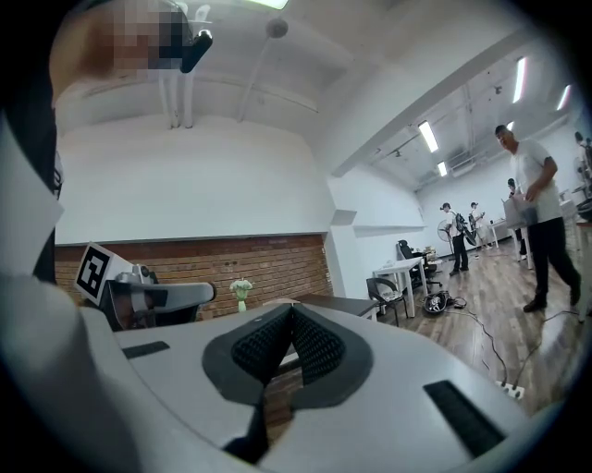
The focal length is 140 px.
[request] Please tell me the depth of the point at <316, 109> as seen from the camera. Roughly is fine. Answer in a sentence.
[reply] As far as I can tell, the point at <316, 109> is 1.7 metres from the camera.
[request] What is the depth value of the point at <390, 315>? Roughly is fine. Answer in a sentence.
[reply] From where the picture was taken, the point at <390, 315> is about 1.8 metres away.
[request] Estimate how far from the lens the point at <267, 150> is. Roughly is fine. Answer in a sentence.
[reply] The distance between the lens and the point at <267, 150> is 1.6 metres.
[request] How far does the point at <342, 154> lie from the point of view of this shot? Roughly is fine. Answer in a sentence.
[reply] The camera sees the point at <342, 154> at a depth of 1.5 metres.
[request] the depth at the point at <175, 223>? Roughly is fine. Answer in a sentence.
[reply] The scene depth at the point at <175, 223> is 0.9 metres.
